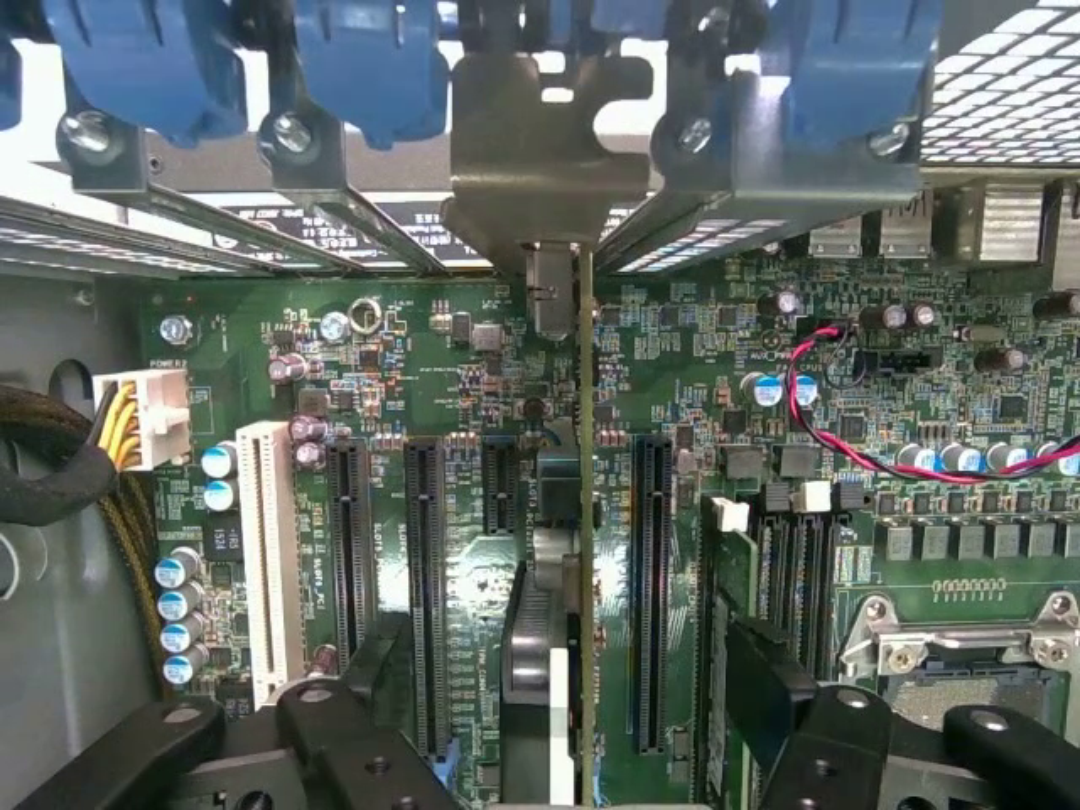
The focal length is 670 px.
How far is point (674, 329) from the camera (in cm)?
18.0
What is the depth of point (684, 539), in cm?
18.6
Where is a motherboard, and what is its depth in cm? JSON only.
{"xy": [380, 422], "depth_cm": 18.0}
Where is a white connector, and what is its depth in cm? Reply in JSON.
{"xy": [159, 395], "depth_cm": 16.2}
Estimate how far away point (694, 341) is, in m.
0.180
